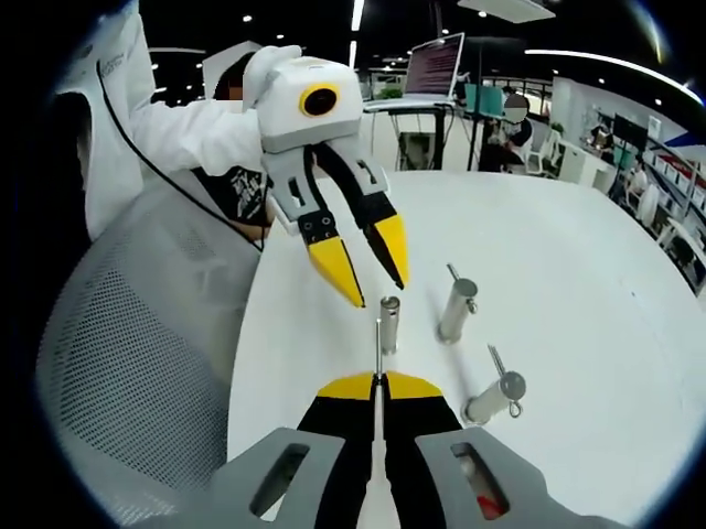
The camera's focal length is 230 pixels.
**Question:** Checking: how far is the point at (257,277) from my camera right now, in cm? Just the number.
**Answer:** 27.4

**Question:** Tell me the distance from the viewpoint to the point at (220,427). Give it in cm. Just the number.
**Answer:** 16.1

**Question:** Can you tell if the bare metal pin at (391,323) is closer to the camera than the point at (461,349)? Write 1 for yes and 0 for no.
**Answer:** 1

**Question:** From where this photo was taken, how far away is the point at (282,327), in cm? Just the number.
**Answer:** 21.7

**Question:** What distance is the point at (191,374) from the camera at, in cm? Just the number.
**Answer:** 16.9

